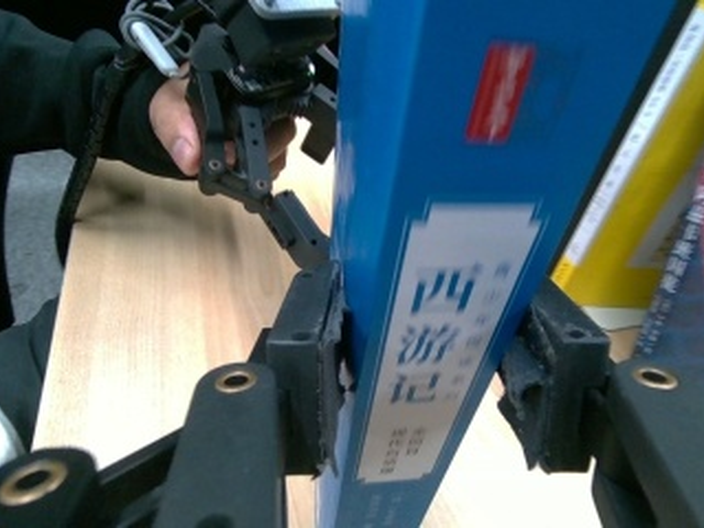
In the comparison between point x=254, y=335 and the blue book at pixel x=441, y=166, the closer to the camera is the blue book at pixel x=441, y=166.
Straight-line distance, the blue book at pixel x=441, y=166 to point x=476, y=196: 0.7 cm.
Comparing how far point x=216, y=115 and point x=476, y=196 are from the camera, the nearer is point x=476, y=196.
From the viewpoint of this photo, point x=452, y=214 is 6.3 cm away.
